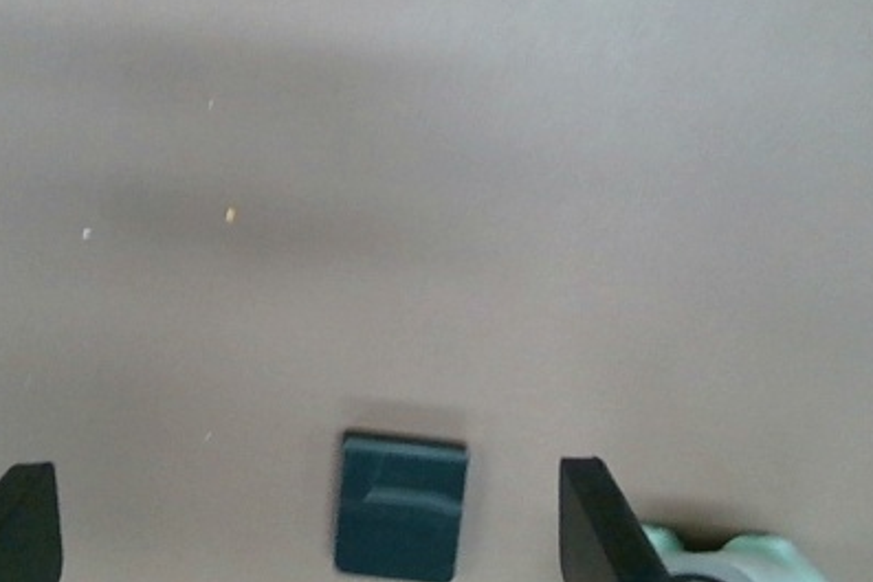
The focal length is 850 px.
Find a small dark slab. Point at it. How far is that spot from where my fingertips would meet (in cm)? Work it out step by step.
Where the fingertips would meet: at (310, 475), depth ≈ 16.4 cm
Small dark slab: at (401, 508), depth ≈ 48.8 cm
Forward = object depth − fingertip depth = 48.8 − 16.4 = 32.4 cm
Right of the fingertips ≈ 3.1 cm
Down from the fingertips ≈ 13.7 cm
Total distance = √(forward² + right² + down²) = √(32.4² + 3.1² + 13.7²) = 35.3 cm
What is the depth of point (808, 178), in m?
0.454
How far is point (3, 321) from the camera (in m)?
0.493
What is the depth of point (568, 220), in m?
0.465
